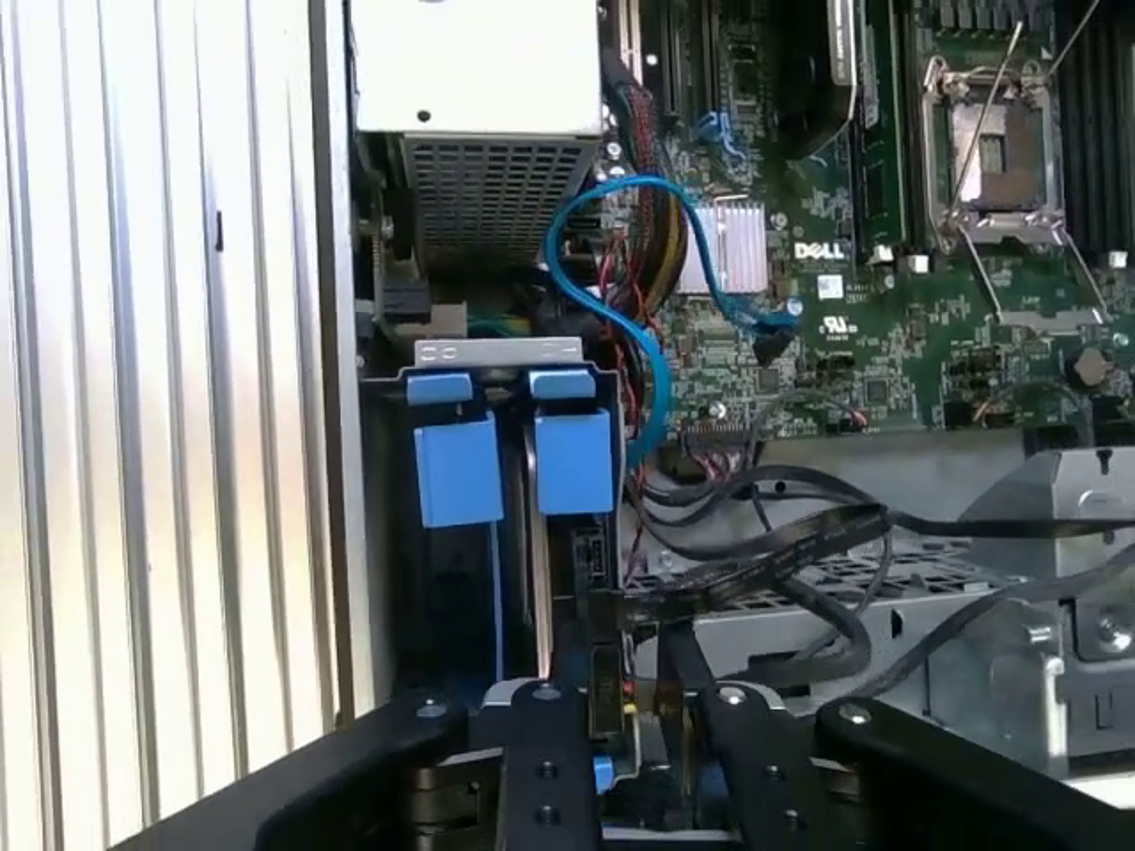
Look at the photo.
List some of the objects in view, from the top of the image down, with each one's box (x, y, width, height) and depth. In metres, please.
1. green motherboard: [660, 0, 475, 438], 0.353 m
2. metal CPU socket: [949, 89, 99, 124], 0.360 m
3. silver heatsink: [677, 199, 93, 97], 0.330 m

